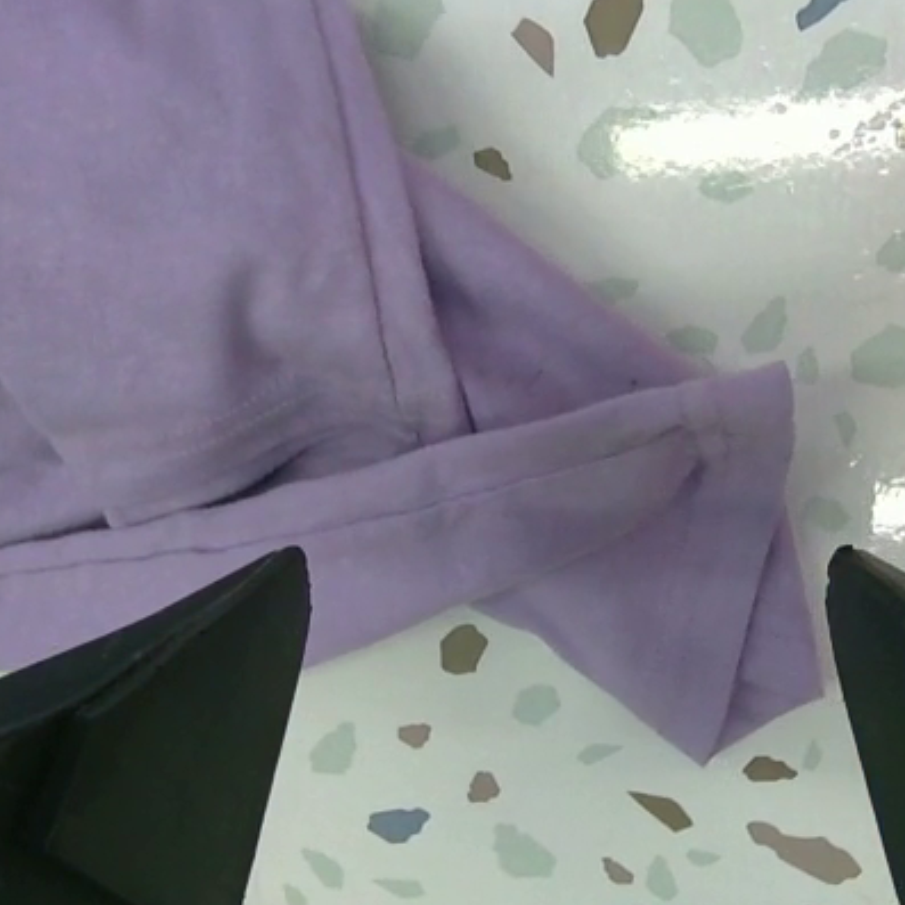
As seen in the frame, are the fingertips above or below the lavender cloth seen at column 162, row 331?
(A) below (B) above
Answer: (A) below
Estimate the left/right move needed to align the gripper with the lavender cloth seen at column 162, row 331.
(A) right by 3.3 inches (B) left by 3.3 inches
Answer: (B) left by 3.3 inches
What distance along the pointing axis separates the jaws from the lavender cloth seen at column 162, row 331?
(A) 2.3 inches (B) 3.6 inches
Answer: (A) 2.3 inches
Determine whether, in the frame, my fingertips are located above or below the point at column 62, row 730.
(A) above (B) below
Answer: (A) above
